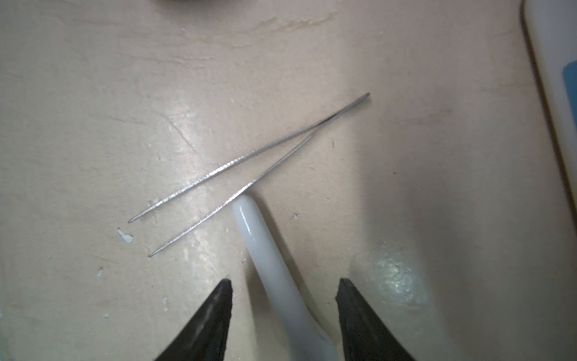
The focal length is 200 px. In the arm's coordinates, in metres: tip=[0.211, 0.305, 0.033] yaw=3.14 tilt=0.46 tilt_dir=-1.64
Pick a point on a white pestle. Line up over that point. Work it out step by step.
White pestle: at (268, 265)
Where the gripper would land: (282, 279)
Offset right in the picture ≈ -0.007 m
Offset up in the picture ≈ 0.007 m
Picture right, in the arm's axes = (cos(yaw), sin(yaw)) = (cos(3.14), sin(3.14)) = (-1.000, 0.002)
Picture up, in the arm's axes = (-sin(yaw), cos(yaw)) = (-0.002, -1.000)
Move = offset right · picture right + offset up · picture up = -0.007 · (-1.000, 0.002) + 0.007 · (-0.002, -1.000) = (0.007, -0.007) m
New position = tip + move = (0.211, 0.305) + (0.007, -0.007) = (0.218, 0.298) m
Distance to move = √(0.007² + (-0.007)²) = 0.010 m
Lined up before moving (within 0.02 m)? 0.010 < 0.02, so yes
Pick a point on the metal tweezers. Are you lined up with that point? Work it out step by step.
Metal tweezers: at (344, 111)
Where the gripper would land: (282, 279)
Offset right in the picture ≈ 0.034 m
Offset up in the picture ≈ 0.084 m
Picture right, in the arm's axes = (cos(yaw), sin(yaw)) = (cos(3.14), sin(3.14)) = (-1.000, 0.002)
Picture up, in the arm's axes = (-sin(yaw), cos(yaw)) = (-0.002, -1.000)
Move = offset right · picture right + offset up · picture up = 0.034 · (-1.000, 0.002) + 0.084 · (-0.002, -1.000) = (-0.034, -0.084) m
New position = tip + move = (0.211, 0.305) + (-0.034, -0.084) = (0.177, 0.221) m
Distance to move = √((-0.034)² + (-0.084)²) = 0.091 m
Lined up (within 0.02 m)? 0.091 ≥ 0.02, so no
